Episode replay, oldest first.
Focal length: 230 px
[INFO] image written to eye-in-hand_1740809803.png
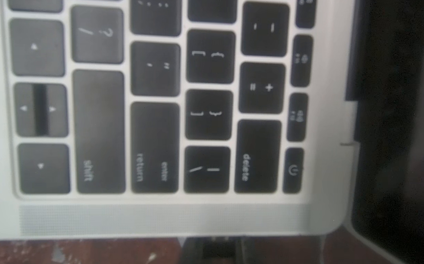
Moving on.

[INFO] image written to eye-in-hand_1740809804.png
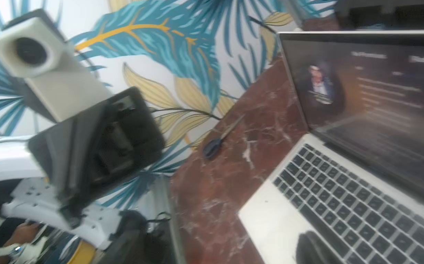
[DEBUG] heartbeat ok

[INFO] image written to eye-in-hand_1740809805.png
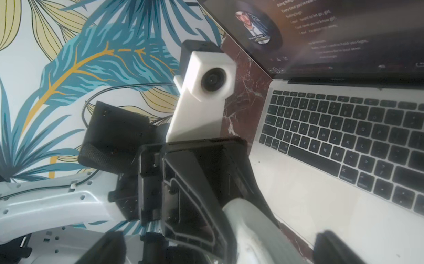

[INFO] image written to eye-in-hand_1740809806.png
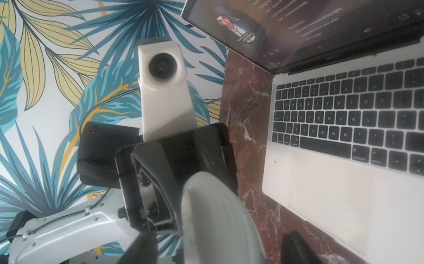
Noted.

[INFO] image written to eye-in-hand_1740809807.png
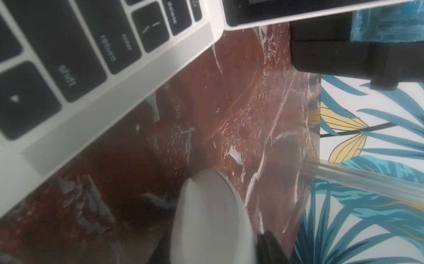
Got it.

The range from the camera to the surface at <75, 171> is 0.10 meters.
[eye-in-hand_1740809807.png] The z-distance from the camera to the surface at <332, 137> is 0.60 meters.
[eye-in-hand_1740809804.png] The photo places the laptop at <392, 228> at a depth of 0.30 meters.
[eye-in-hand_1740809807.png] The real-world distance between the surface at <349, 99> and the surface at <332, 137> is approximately 0.12 meters.
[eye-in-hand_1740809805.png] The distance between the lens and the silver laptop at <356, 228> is 0.27 meters.
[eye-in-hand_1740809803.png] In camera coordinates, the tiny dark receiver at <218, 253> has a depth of 0.09 meters.
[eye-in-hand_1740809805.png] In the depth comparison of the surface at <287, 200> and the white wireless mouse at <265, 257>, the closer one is the white wireless mouse at <265, 257>.
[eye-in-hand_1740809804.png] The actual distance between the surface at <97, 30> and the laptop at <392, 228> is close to 0.75 meters.
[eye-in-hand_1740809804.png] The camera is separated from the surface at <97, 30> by 0.64 meters.
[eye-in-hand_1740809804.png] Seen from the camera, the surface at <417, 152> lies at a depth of 0.26 meters.
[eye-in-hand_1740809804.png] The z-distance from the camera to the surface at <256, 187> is 0.51 meters.
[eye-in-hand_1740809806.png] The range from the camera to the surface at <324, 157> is 0.31 meters.
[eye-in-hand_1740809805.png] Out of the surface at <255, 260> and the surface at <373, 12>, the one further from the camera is the surface at <373, 12>.
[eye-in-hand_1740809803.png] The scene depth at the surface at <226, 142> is 0.08 meters.
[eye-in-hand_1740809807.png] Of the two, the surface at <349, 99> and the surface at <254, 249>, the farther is the surface at <349, 99>.
